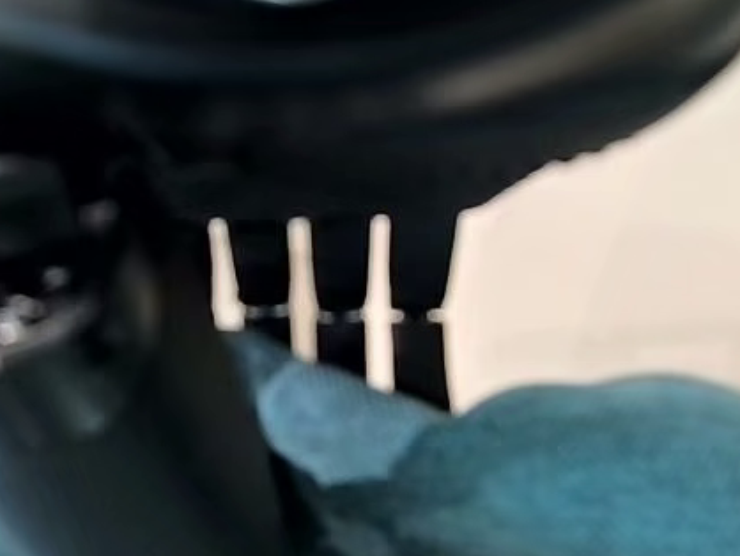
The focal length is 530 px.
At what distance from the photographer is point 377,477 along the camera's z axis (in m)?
0.101

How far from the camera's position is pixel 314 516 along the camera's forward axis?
9.6cm

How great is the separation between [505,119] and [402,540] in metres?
0.077

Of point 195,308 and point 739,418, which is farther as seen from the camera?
point 739,418

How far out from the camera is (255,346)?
4.31 inches

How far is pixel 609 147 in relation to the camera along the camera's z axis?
0.074 meters

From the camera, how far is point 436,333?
0.132 meters

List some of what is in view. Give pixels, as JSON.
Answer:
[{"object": "teal cushion", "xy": [560, 553]}]

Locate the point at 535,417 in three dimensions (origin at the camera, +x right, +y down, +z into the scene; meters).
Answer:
(0.033, 0.028, 0.110)

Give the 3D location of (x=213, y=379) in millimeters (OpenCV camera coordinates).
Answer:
(-22, 14, 72)

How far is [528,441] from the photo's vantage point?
10.7 centimetres

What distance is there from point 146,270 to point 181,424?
21mm

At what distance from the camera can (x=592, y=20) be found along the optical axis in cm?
5.2

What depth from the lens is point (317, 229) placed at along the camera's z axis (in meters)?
0.114

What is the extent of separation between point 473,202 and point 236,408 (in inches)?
1.78

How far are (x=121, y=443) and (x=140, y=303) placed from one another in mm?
17

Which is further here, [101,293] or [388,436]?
[388,436]

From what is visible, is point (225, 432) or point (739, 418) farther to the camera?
point (739, 418)
